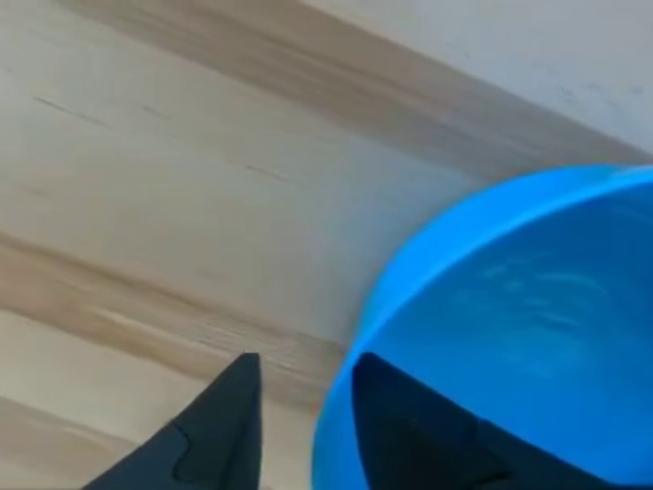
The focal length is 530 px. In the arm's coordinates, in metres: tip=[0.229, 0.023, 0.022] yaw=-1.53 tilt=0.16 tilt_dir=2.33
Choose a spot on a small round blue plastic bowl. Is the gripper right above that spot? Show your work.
Small round blue plastic bowl: pixel (581, 302)
Spot straight below the gripper: (324, 309)
Error right in the picture ≈ 0.060 m
Error up in the picture ≈ 0.007 m
Picture right, in the arm's axes = (cos(yaw), sin(yaw)) = (cos(-1.53), sin(-1.53)) = (0.041, -0.999)
Picture up, in the arm's axes = (-sin(yaw), cos(yaw)) = (0.999, 0.041)
Move = error right · picture right + error up · picture up = 0.060 · (0.041, -0.999) + 0.007 · (0.999, 0.041) = (0.009, -0.060) m
Goal = tip + move = (0.229, 0.023) + (0.009, -0.060) = (0.238, -0.037) m
Length of the move = √(0.009² + (-0.060)²) = 0.061 m
Lined up (within 0.02 m)? 0.061 ≥ 0.02, so no
